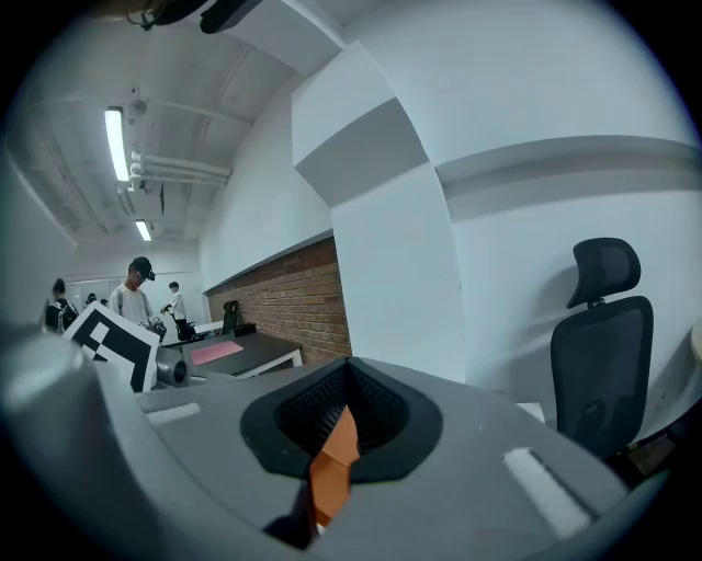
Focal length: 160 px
How far does the spot at column 440, row 261 sit from the spot at column 200, row 286?
Options: 26.2 metres | 6.0 metres | 54.7 metres | 12.5 metres
=> 6.0 metres
Of the spot at column 200, row 286 and the spot at column 440, row 261, which sits deeper in the scene?
Options: the spot at column 440, row 261 | the spot at column 200, row 286
=> the spot at column 200, row 286
Need depth of the spot at column 307, row 359 from the camera.
Options: 3.8 metres | 2.1 metres | 0.6 metres | 1.2 metres
=> 1.2 metres
Compute the depth of the spot at column 262, row 306 in camera coordinates.
Options: 2.4 metres | 1.5 metres
=> 1.5 metres
What's the camera depth reading for the spot at column 275, row 263?
Options: 4.7 metres | 0.7 metres | 1.3 metres | 2.5 metres
=> 1.3 metres
Could you check which is nearer to the camera, the spot at column 326, row 150 or the spot at column 238, row 207?
Options: the spot at column 326, row 150 | the spot at column 238, row 207
=> the spot at column 326, row 150
Find the real distance, not the image one, between the spot at column 262, row 306 and the spot at column 307, row 359.
Options: 0.8 metres | 1.1 metres
=> 0.8 metres
Distance, the spot at column 326, row 150 to the spot at column 275, row 263?
Options: 1.0 metres | 2.4 metres | 1.6 metres | 3.6 metres
=> 1.0 metres
